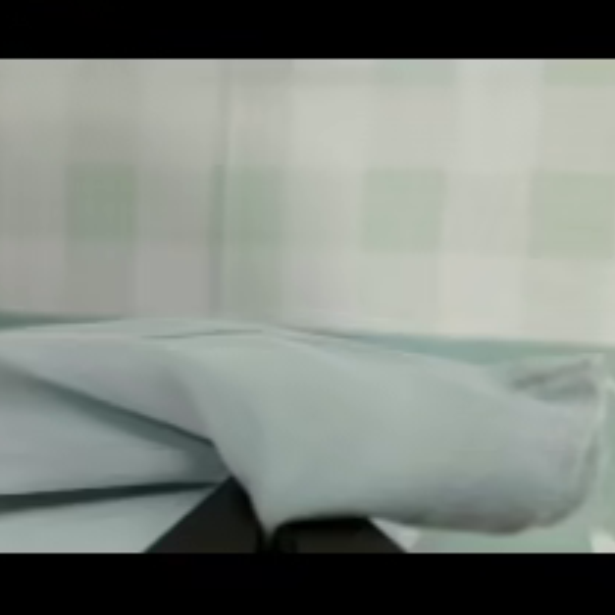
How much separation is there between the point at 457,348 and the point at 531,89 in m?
0.136

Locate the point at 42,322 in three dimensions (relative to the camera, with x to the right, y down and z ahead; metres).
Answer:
(-0.151, 0.008, 0.377)

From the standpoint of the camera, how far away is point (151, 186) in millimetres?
372

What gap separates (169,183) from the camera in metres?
0.371

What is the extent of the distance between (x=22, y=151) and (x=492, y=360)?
0.280 metres

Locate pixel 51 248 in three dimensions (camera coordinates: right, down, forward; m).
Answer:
(-0.145, -0.033, 0.376)

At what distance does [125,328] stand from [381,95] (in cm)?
18.5

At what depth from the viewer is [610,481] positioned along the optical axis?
0.351 metres

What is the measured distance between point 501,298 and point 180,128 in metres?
0.194

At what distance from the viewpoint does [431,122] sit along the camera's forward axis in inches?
14.18

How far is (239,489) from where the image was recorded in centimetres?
16.3

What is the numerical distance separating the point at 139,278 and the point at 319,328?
10.4 cm

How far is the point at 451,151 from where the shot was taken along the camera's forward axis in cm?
36.0

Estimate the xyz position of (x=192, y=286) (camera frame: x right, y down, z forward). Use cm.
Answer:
(-6.3, -1.1, 37.1)

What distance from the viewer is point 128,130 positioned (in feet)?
1.214

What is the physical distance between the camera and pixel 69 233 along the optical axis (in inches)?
14.76

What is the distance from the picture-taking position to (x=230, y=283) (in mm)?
370

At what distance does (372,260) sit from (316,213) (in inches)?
1.55
